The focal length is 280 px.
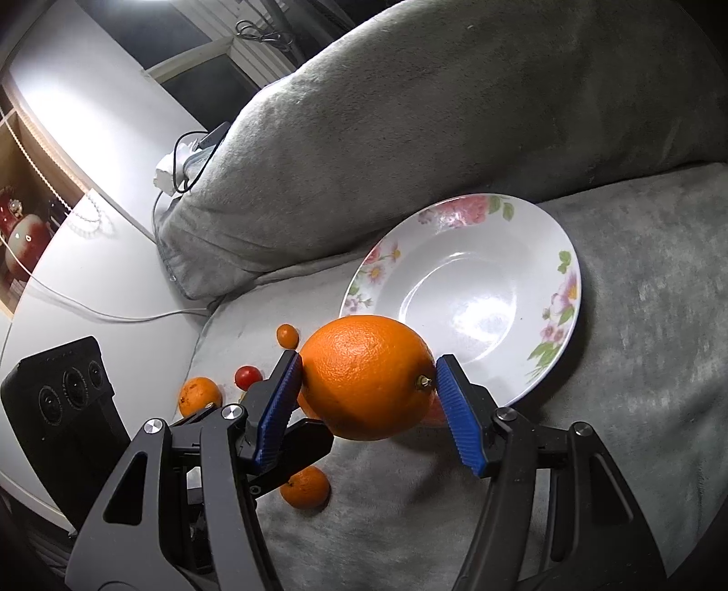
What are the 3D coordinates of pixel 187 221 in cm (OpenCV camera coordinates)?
(-26.9, -9.9, 35.4)

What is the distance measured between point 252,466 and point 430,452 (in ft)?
0.414

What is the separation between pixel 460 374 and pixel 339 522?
0.150 meters

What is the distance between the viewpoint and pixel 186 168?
0.298 m

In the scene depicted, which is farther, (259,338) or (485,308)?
(259,338)

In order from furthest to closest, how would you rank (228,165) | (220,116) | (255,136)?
(220,116), (228,165), (255,136)

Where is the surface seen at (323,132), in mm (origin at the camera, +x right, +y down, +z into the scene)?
(-33, -121, 195)

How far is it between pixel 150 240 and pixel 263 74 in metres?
0.742

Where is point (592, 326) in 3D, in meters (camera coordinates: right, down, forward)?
(0.138, 0.024, 0.128)

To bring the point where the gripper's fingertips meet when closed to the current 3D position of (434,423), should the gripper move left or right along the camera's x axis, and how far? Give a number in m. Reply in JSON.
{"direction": "right", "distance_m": 0.038}

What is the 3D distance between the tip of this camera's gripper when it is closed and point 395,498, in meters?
0.101

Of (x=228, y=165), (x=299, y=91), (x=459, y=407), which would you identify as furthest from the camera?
(x=228, y=165)

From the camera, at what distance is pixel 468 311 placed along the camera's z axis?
19.0cm

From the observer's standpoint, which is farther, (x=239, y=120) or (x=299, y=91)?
(x=239, y=120)

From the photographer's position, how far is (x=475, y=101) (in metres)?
0.152

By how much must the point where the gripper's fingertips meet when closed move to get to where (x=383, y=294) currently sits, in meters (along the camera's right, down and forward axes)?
(0.014, -0.030, 0.107)

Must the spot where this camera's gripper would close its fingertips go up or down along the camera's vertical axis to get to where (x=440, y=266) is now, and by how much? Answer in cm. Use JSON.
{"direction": "up", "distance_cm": 5.4}

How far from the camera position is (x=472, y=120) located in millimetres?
165

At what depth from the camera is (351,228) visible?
11.20 inches

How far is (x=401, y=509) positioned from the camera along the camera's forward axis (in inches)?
5.26

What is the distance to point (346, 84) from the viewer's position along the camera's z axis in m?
0.163

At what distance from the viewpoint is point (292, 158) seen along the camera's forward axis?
8.63 inches

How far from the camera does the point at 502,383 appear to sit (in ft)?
0.430

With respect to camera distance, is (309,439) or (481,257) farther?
(481,257)

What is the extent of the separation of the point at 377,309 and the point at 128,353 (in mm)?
478

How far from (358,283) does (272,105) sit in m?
0.174

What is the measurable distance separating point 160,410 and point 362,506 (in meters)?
0.464
